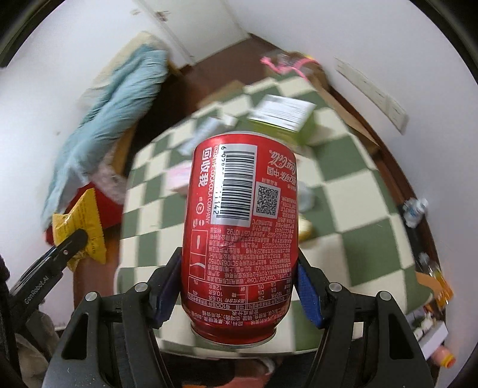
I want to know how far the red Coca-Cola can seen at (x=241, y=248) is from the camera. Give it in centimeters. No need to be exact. 8 cm
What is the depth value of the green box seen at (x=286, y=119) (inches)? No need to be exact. 10 in
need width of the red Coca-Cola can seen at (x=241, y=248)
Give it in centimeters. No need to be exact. 6 cm
